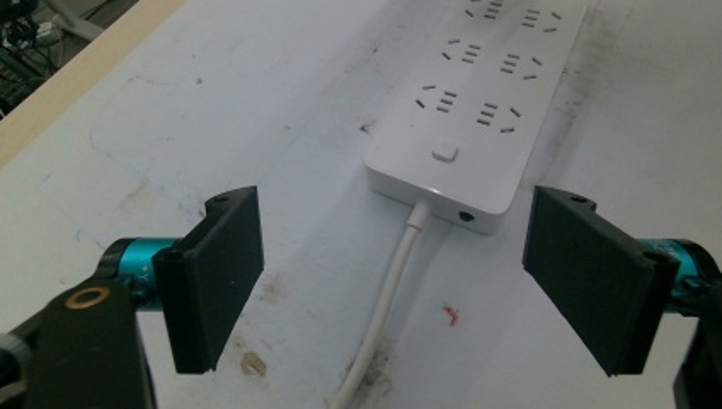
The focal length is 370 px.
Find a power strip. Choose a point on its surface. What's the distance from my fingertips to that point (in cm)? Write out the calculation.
Where the fingertips would meet: pixel (392, 229), depth ≈ 11.4 cm
Power strip: pixel (446, 157), depth ≈ 20.5 cm
Forward = object depth - fingertip depth = 20.5 - 11.4 = 9.1 cm
Right of the fingertips ≈ 3.8 cm
Down from the fingertips ≈ -3.4 cm
Straight-line distance = √(forward² + right² + down²) = √(9.1² + 3.8² + (-3.4)²) = 10.4 cm
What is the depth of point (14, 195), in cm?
28.7
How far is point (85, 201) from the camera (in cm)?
27.3
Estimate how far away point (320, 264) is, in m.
0.223
